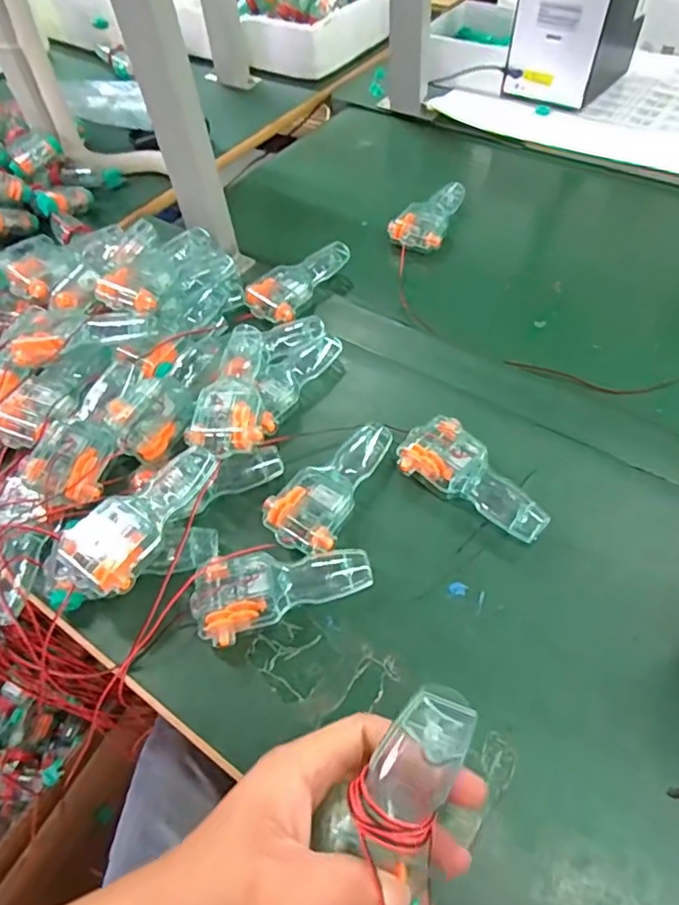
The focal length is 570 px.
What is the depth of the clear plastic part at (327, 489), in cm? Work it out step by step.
Endpoints: (373, 424), (301, 552)
Real span ≈ 11.8 cm
Span in pixels = sqrt((373 - 301)^2 + (552 - 424)^2) = 147 px
Distance = focal length * real span / span in pixels = 570 * 11.8 / 147 = 45.8 cm
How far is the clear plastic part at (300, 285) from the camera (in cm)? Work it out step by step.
Endpoints: (251, 314), (350, 251)
Real span ≈ 12.2 cm
Span in pixels = sqrt((350 - 251)^2 + (314 - 251)^2) = 117 px
Distance = focal length * real span / span in pixels = 570 * 12.2 / 117 = 59.4 cm
